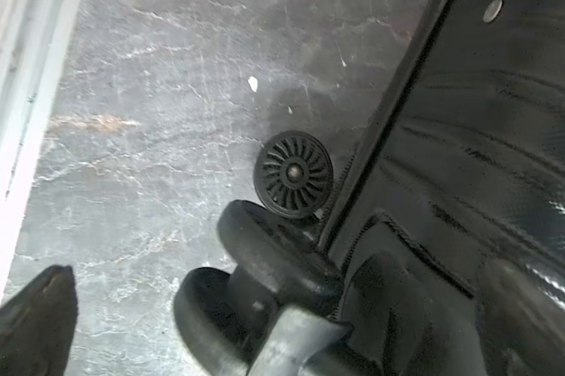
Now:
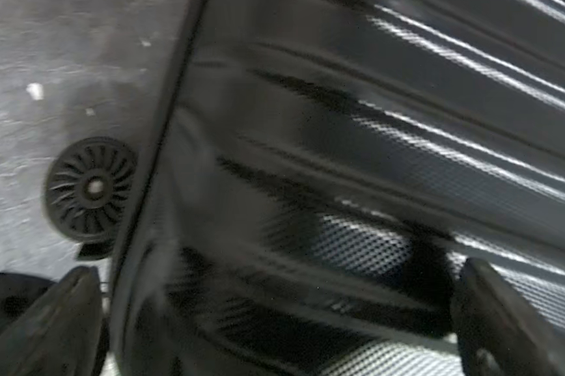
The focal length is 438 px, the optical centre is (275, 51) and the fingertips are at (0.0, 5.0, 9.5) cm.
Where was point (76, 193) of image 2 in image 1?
[280, 172]
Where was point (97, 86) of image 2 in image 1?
[299, 90]
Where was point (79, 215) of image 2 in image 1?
[280, 191]
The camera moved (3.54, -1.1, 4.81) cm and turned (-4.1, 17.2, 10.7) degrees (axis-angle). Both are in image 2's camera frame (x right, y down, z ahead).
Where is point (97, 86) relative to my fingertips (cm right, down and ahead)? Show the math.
In image 1: (299, 90)
Lens distortion: small
Corrected for the turn = (299, 90) rotated by (4.1, -17.2, -10.7) degrees = (170, 66)
Parallax in x = 170 − 97 = 73 px
Pixels from centre = 170 − 275 = -105 px
Depth = (focal length × move right − pixels from centre × move ahead) ÷ parallax = (438 × 3.54 − (-105) × 4.81) ÷ 73 = (1550.52 − (-505.05)) ÷ 73 = 2055.57 ÷ 73 = 28.2 cm
Right of the camera ≈ -11.5 cm
Down from the camera ≈ 2.1 cm
From the fingertips = (right, down, depth) − fingertips = (-11.5, 2.1, 28.2) − (0.0, 5.0, 9.5) = (-11.5, -2.9, 18.7) cm
Is that point where the fingertips would close? no
